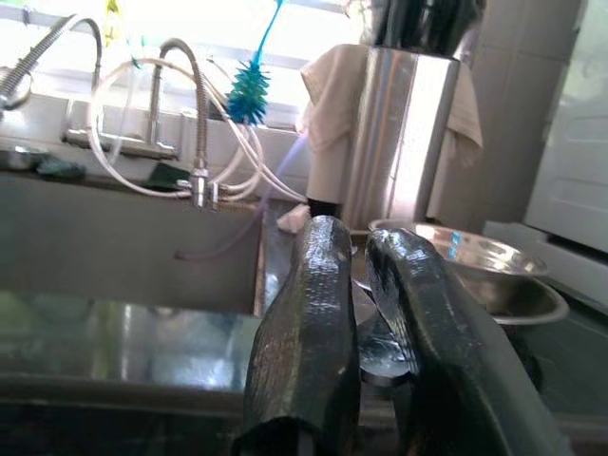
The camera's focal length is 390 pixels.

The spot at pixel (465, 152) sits twenty-three inches from the camera.
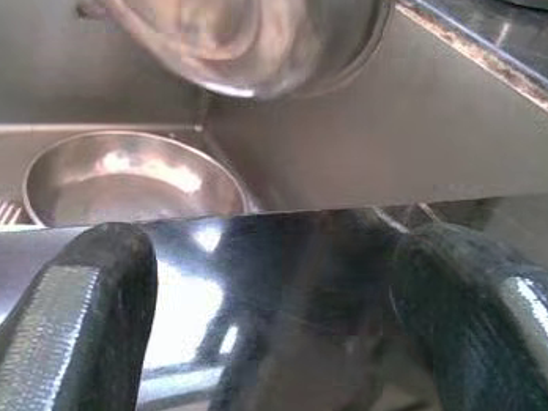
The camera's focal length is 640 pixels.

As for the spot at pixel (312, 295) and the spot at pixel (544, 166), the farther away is the spot at pixel (544, 166).
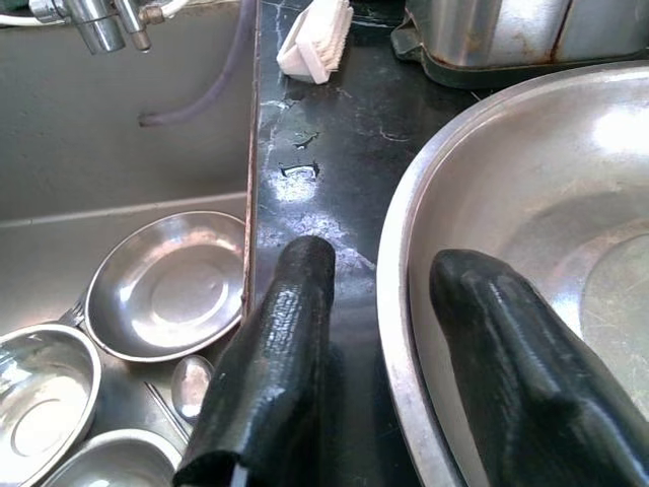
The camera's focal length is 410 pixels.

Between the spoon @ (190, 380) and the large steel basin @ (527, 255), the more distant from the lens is the spoon.
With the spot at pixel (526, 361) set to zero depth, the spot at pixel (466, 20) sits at five inches.
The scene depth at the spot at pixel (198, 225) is seventeen inches.
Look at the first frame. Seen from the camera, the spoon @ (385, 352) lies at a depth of three inches.
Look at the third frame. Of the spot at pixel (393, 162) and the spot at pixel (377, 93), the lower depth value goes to the spot at pixel (393, 162).
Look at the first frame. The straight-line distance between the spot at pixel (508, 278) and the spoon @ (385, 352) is nine inches.
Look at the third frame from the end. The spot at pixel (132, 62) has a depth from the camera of twenty-four inches.
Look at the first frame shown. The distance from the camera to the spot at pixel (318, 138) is twenty-two inches.
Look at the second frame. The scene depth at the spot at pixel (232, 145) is twenty-three inches.
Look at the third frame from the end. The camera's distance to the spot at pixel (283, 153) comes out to twenty-seven inches.
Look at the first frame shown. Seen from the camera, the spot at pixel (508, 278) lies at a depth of eleven inches.
